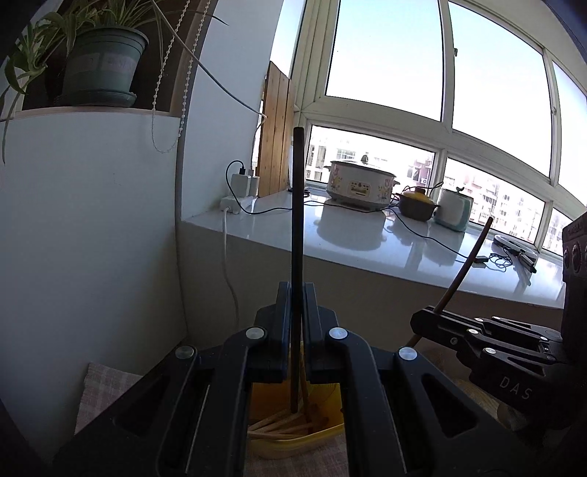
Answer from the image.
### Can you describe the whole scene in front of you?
I see a room with large windows above a light-coloured counter, where a pot and some cables are sitting. A potted plant stands on a ledge at the upper left, and a yellow container with long sticks in it is below, partly hidden by my black gripper. Buildings are visible outside through the windows.

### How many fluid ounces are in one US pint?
16 US fluid ounces

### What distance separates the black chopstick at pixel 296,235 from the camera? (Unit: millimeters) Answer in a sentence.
It's about 101mm away.

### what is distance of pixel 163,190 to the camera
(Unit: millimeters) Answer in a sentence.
It's about 351mm away.

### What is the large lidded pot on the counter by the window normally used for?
It's normally used for cooking food.

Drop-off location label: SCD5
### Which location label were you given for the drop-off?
The drop-off location label is SCD5.

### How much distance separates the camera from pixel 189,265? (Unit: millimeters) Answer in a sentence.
The camera is 428mm from pixel 189,265.

